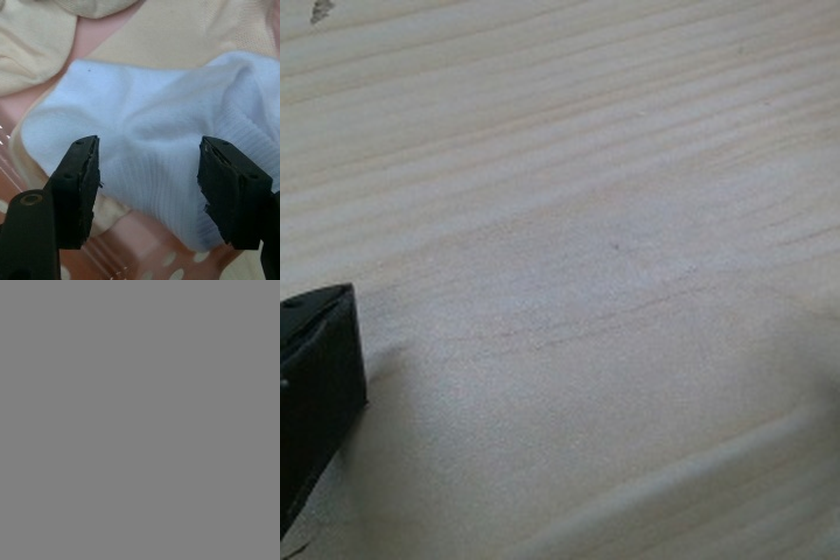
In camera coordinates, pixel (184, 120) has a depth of 3.9 inches.
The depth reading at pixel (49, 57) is 5.3 inches.
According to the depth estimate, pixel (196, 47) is 5.7 inches from the camera.
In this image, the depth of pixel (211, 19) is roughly 5.6 inches.
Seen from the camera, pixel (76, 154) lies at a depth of 3.2 inches.
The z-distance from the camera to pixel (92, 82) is 5.1 inches.
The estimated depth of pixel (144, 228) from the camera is 5.7 inches.
